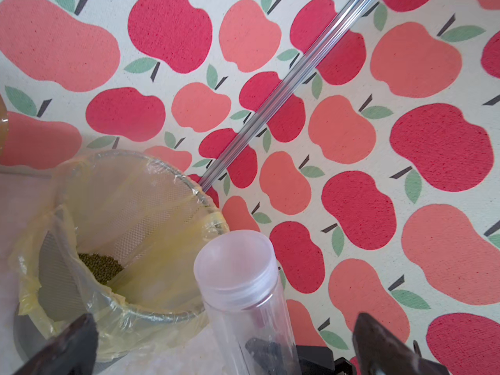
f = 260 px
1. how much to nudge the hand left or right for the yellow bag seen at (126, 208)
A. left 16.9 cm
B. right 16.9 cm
A. left 16.9 cm
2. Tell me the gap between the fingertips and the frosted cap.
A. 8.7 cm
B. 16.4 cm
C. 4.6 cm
C. 4.6 cm
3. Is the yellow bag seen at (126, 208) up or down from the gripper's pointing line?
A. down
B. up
A. down
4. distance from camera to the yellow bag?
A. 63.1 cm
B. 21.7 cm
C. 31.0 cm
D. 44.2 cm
D. 44.2 cm
